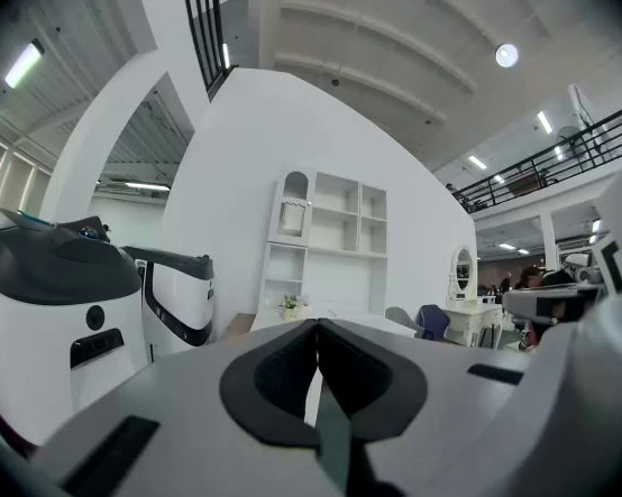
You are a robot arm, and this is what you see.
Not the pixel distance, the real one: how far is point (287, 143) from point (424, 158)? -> Roughly 5.50 m
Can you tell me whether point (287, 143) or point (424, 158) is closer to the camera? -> Point (287, 143)
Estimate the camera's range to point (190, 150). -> Roughly 1.34 m
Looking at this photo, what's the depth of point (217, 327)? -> Roughly 1.25 m
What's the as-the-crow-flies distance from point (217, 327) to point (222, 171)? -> Roughly 1.37 m
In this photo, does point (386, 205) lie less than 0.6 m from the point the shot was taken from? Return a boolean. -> False
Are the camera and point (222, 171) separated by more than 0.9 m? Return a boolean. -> True
